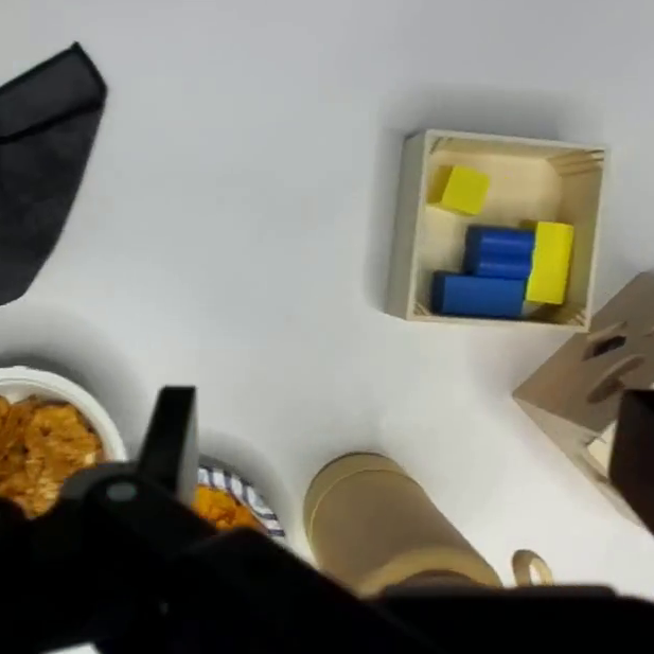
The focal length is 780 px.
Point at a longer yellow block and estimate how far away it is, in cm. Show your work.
Pixel: (549, 264)
Edge pixels: (544, 305), (555, 223)
Size in the image = sqrt((555 - 544)^2 + (305 - 223)^2) = 83 px
Physical size: about 6.0 cm
Depth = focal length * physical size / size in the image = 780 * 6.0 / 83 = 56.4 cm
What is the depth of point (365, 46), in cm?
58.4
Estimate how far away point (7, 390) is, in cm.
57.6
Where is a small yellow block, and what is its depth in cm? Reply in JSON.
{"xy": [464, 191], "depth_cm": 56.4}
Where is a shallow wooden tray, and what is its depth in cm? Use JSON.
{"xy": [406, 232], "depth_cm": 56.8}
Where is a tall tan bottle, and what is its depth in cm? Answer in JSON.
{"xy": [388, 525], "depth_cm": 48.6}
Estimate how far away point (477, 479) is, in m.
0.622
